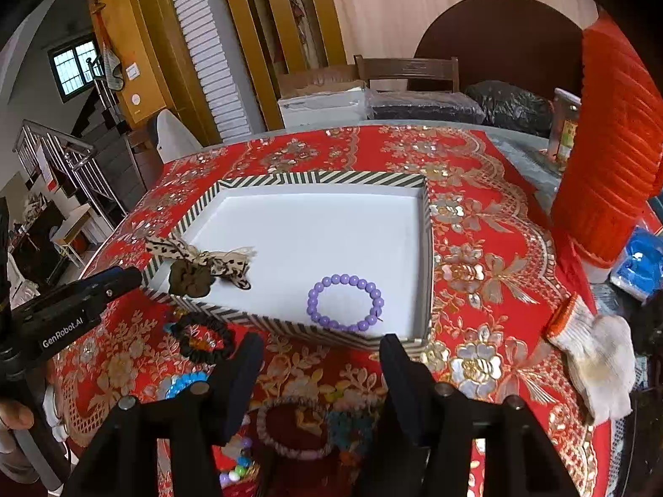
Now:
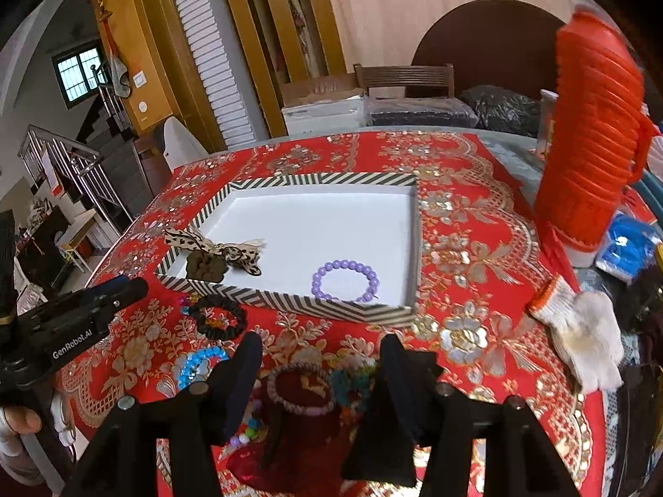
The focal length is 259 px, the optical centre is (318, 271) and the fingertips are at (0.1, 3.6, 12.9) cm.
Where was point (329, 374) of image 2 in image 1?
[326, 410]
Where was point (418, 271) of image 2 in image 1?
[430, 293]
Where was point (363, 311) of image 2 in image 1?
[366, 341]
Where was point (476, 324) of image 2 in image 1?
[490, 352]
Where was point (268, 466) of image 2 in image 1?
out of view
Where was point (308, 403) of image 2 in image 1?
[303, 446]
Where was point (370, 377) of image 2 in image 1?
[372, 413]
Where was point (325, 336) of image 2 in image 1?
[322, 364]
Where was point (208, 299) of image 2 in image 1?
[192, 317]
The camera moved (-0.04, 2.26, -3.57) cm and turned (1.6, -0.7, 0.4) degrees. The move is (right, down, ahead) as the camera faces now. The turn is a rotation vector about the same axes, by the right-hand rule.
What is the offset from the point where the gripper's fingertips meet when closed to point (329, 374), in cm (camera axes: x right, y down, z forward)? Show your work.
In image 1: (326, 410)
Lens distortion: too large to triangulate
Estimated depth: about 21.0 cm
Right of the camera: about 0.9 cm
Down from the camera: about 8.8 cm
From the fingertips = (right, down, depth) - fingertips = (0.9, 8.8, 21.0) - (0.1, 3.6, 12.9) = (0.8, 5.2, 8.1) cm
Between the fingers? no
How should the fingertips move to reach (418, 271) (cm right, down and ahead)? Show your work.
In image 1: (430, 293)
Lens distortion: small
Without the rotation = (430, 293) rotated by (-1.6, 0.7, -0.4) degrees = (434, 300)
Disparity in y = 300 - 271 = 29 px
Pixels from centre = 300 - 271 = 29 px
Depth = (focal length * move down - pixels from centre * move ahead) / disparity = (259 * 2.26 - 29 * (-3.57)) / 29 = (585.34 - (-103.53)) / 29 = 688.87 / 29 = 23.8 cm
Right of the camera: about 9.7 cm
Down from the camera: about -0.1 cm
From the fingertips = (right, down, depth) - fingertips = (9.7, -0.1, 23.8) - (0.1, 3.6, 12.9) = (9.6, -3.7, 10.9) cm
Between the fingers? no
